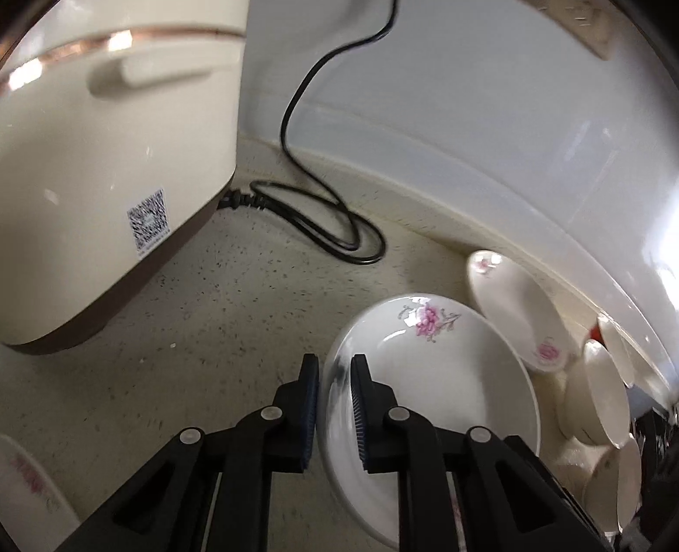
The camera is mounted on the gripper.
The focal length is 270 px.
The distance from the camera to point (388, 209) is 0.287m.
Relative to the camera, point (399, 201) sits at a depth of 0.280m.
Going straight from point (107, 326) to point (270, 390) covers 0.122m.
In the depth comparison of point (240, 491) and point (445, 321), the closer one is point (240, 491).
